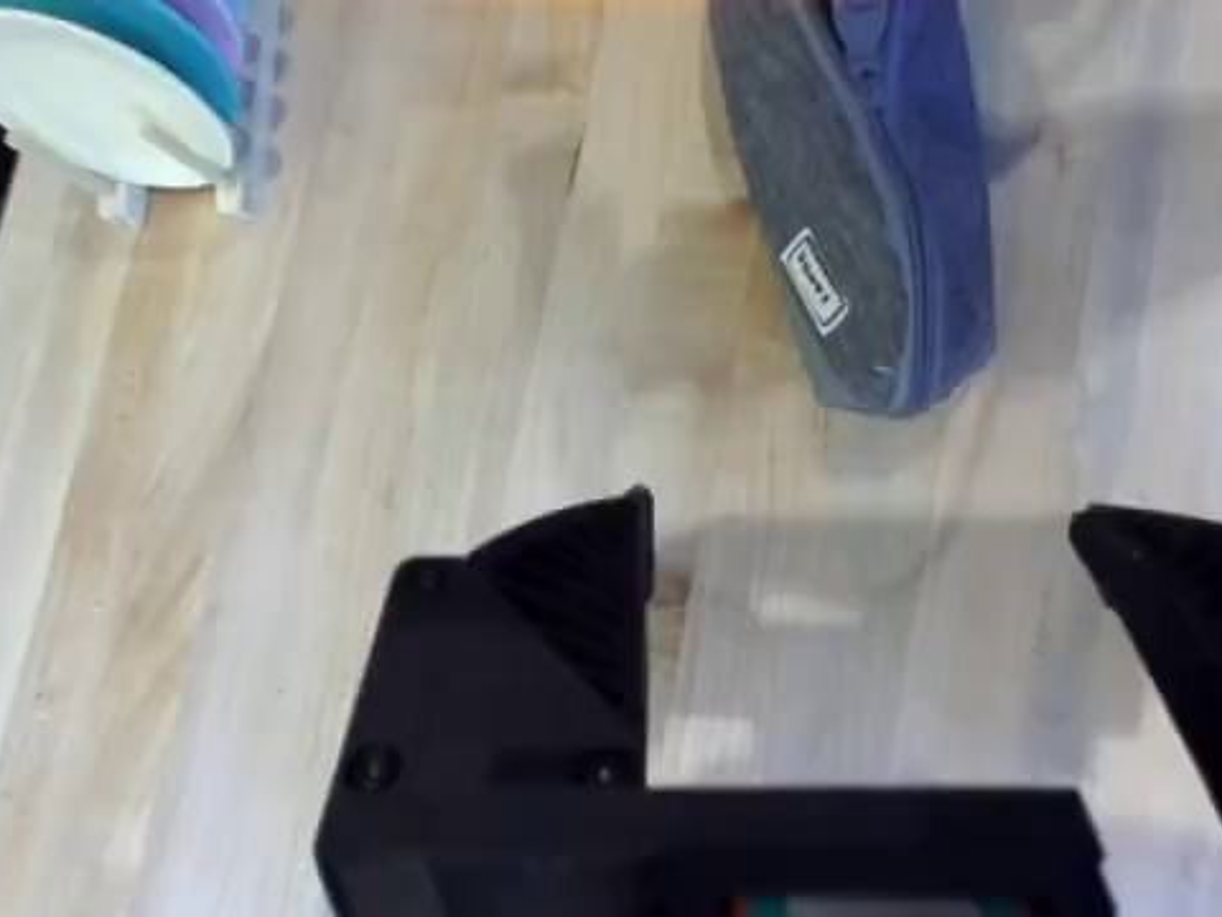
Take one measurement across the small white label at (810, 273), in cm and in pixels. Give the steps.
Physical span ≈ 3.7 cm
Endpoints: (793, 240), (837, 327)
Span in pixels = √((837 − 793)² + (327 − 240)²) = 97 px
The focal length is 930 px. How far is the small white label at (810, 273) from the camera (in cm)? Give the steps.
Depth = focal length × physical span ÷ span in pixels = 930 × 3.7 ÷ 97 = 35.5 cm
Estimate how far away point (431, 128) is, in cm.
45.0
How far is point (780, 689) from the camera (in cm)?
37.7
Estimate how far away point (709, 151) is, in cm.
41.8
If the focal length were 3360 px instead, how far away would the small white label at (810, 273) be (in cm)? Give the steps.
Depth = focal length × physical span ÷ span in pixels = 3360 × 3.7 ÷ 97 = 128.2 cm
